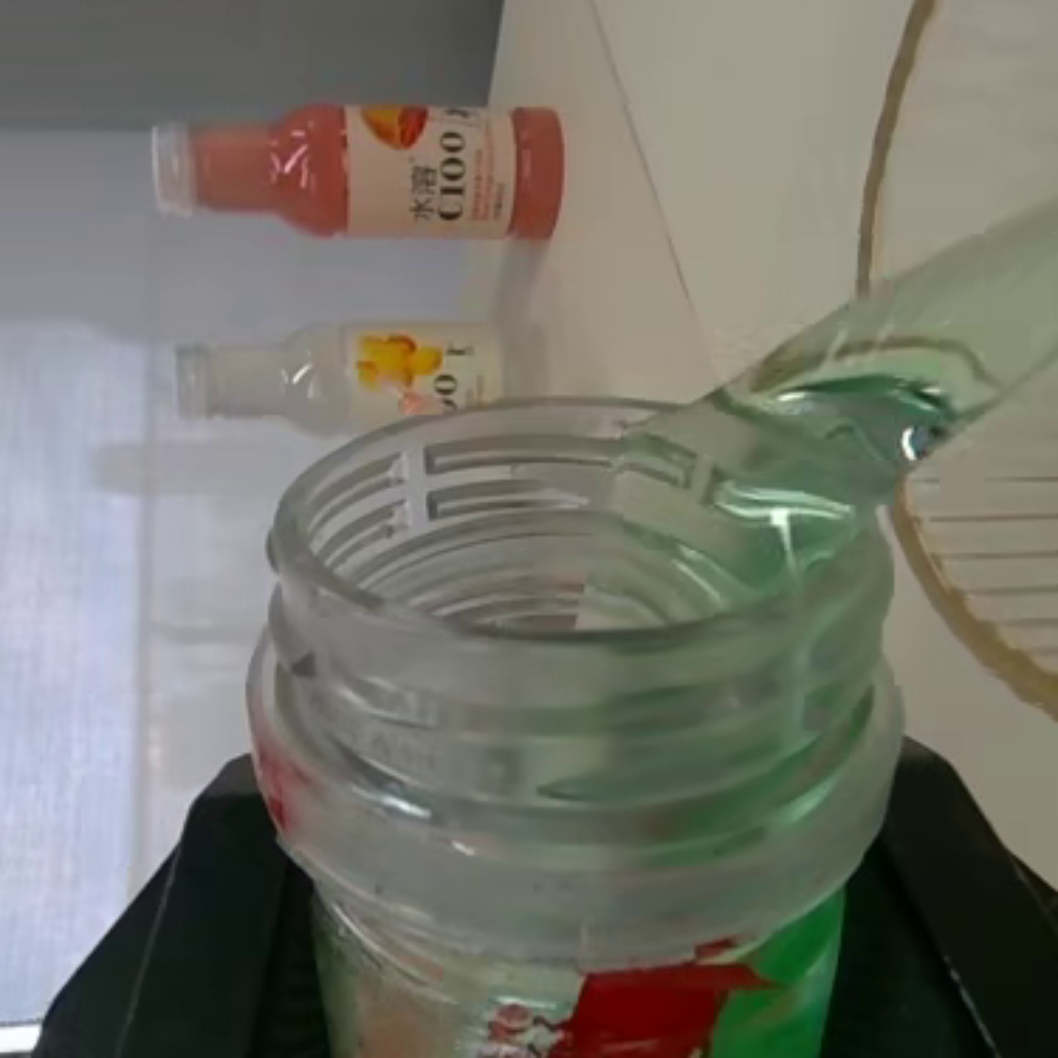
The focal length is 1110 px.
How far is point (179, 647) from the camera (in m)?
0.86
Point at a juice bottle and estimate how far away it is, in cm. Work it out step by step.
Location: (339, 167)
Opposite edges: (156, 167), (562, 173)
Size in the image = sqrt((562 - 156)^2 + (173 - 167)^2) = 406 px
Physical size: about 19.5 cm
Depth = focal length * physical size / size in the image = 1110 * 19.5 / 406 = 53.3 cm
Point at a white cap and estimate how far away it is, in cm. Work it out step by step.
Location: (176, 190)
Opposite edges: (169, 124), (176, 211)
Size in the image = sqrt((176 - 169)^2 + (211 - 124)^2) = 87 px
Physical size: about 4.0 cm
Depth = focal length * physical size / size in the image = 1110 * 4.0 / 87 = 51.0 cm
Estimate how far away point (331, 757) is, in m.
0.06
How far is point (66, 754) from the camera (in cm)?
82.5
